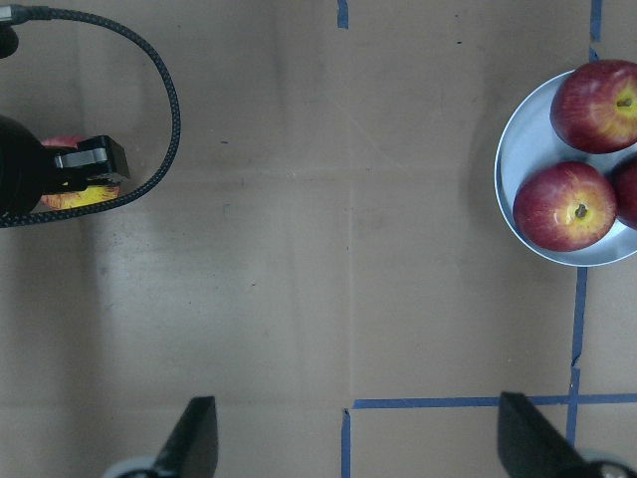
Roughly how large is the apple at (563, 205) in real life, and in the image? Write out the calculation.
Real size ≈ 7.5 cm
Edge pixels: (547, 167), (582, 248)
Size in the image = √((582 − 547)² + (248 − 167)²) = 88 px
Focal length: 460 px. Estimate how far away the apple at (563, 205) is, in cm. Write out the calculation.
Distance = focal length × real size ÷ size in the image = 460 × 7.5 ÷ 88 = 39.2 cm
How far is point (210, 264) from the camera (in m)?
0.457
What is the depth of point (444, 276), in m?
0.461
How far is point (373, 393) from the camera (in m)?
0.478
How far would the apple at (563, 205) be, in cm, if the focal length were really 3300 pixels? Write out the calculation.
Distance = focal length × real size ÷ size in the image = 3300 × 7.5 ÷ 88 = 281.2 cm
